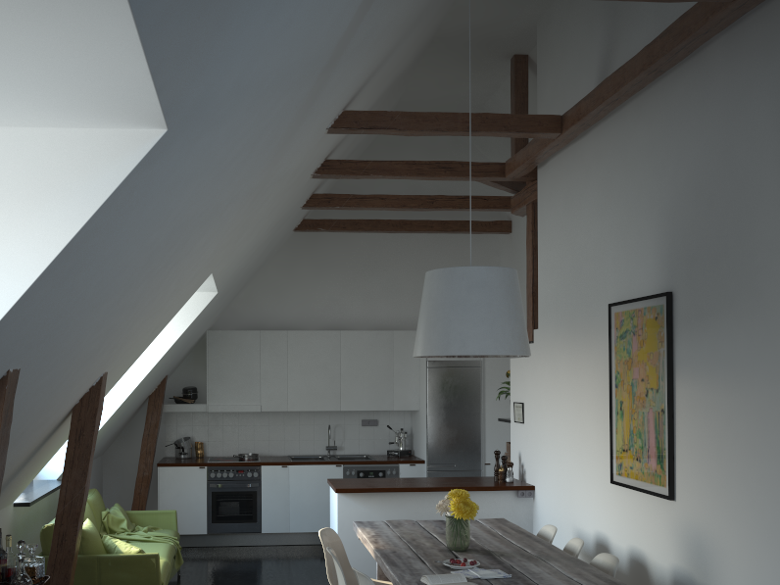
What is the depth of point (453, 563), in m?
4.755
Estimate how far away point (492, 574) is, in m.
4.580
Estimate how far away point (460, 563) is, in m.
4.763
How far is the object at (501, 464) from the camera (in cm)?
764.1
